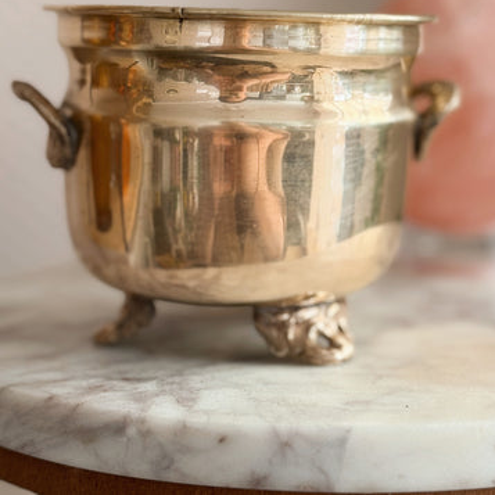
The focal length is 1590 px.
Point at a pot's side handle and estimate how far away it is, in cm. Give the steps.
Location: (57, 126)
Edge pixels: (22, 81), (74, 162)
Span in the image = √((74 − 22)² + (162 − 81)²) = 96 px
Physical span ≈ 3.7 cm
Distance from the camera = focal length × physical span ÷ span in the image = 1590 × 3.7 ÷ 96 = 61.3 cm
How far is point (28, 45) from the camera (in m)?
0.791
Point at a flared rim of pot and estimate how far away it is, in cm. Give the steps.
Location: (241, 15)
Edge pixels: (45, 7), (436, 18)
Span in the image = √((436 − 45)² + (18 − 7)²) = 391 px
Physical span ≈ 14.0 cm
Distance from the camera = focal length × physical span ÷ span in the image = 1590 × 14.0 ÷ 391 = 56.9 cm
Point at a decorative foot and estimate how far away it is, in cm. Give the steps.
Location: (307, 330)
Edge pixels: (254, 319), (351, 339)
Span in the image = √((351 − 254)² + (339 − 319)²) = 99 px
Physical span ≈ 3.8 cm
Distance from the camera = focal length × physical span ÷ span in the image = 1590 × 3.8 ÷ 99 = 61.0 cm
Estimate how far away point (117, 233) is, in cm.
59.9
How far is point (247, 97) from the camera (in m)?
0.582
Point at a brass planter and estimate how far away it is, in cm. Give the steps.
Location: (239, 161)
Edge pixels: (18, 94), (401, 186)
Span in the image = √((401 − 18)² + (186 − 94)²) = 394 px
Physical span ≈ 14.6 cm
Distance from the camera = focal length × physical span ÷ span in the image = 1590 × 14.6 ÷ 394 = 58.9 cm
